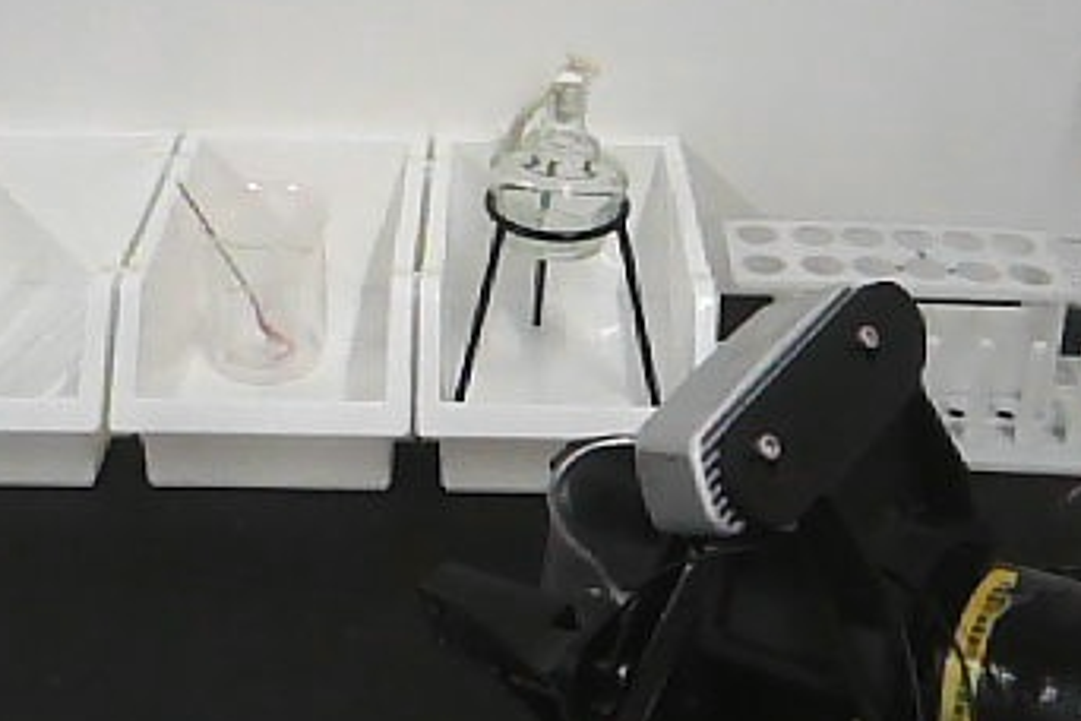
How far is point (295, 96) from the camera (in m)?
0.969
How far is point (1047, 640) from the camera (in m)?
0.330
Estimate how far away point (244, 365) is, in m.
0.939
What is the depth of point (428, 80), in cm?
96.7
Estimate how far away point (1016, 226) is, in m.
0.986
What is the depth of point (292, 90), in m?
0.967
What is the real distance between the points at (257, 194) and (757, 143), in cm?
31.4
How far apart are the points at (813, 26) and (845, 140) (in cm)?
7.8
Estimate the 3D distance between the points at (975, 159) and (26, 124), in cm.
59.3
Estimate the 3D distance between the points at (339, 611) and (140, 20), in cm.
38.2
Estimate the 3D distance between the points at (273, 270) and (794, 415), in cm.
68.2
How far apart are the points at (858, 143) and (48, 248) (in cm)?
51.7
